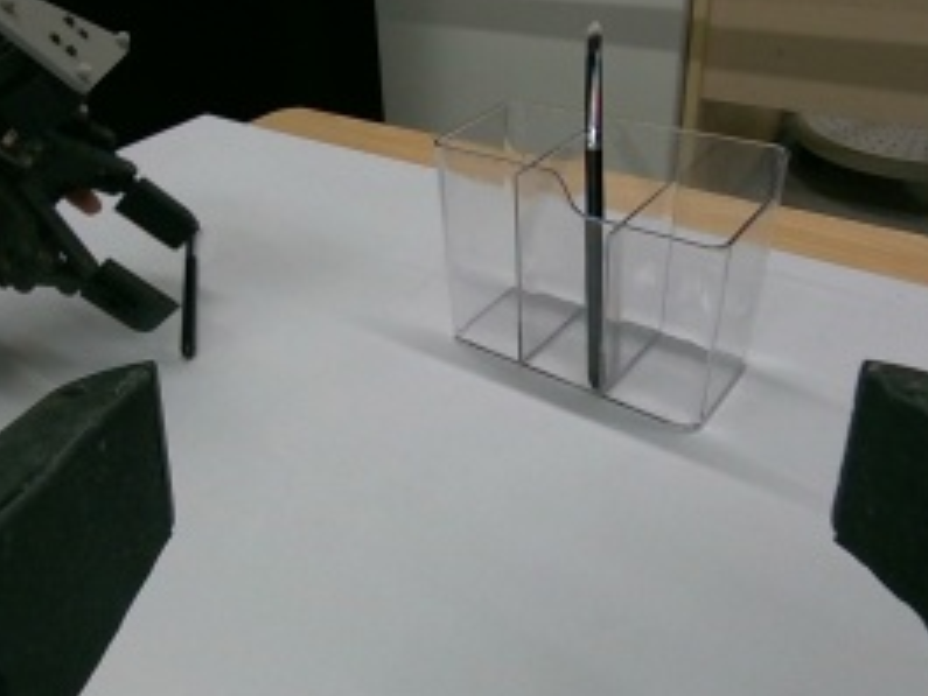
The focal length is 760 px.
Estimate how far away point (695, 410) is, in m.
0.30
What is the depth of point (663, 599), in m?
0.25
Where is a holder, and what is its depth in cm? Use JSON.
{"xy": [695, 183], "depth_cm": 31.0}
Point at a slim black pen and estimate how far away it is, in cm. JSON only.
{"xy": [597, 36], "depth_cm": 31.6}
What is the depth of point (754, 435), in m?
0.30
